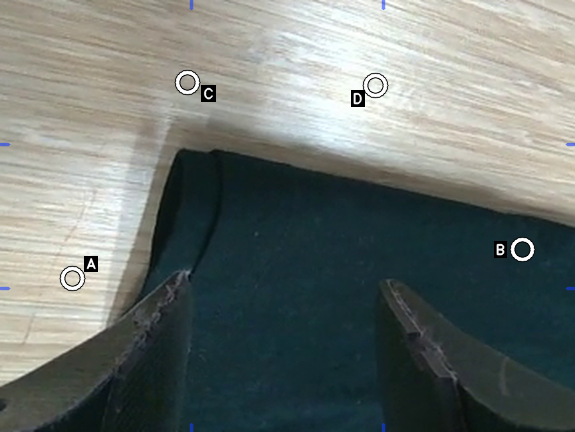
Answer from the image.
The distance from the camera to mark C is 16.1 centimetres.
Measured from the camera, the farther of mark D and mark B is mark B.
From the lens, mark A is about 18.5 centimetres away.
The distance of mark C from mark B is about 13.2 centimetres.
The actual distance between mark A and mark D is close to 10.4 centimetres.
